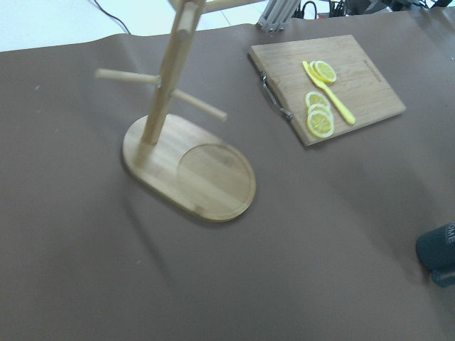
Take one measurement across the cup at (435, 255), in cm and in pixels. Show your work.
Actual size ≈ 9.0 cm
Opposite edges: (435, 229), (435, 282)
Apparent size = 282 - 229 = 53 px
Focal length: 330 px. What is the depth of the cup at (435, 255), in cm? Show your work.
Depth = focal length · actual size / apparent size = 330 · 9.0 / 53 = 56.0 cm
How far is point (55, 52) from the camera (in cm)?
52.7
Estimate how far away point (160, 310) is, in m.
0.406
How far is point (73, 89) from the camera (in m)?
0.507
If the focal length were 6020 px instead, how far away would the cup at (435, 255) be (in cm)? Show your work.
Depth = focal length · actual size / apparent size = 6020 · 9.0 / 53 = 1022.3 cm
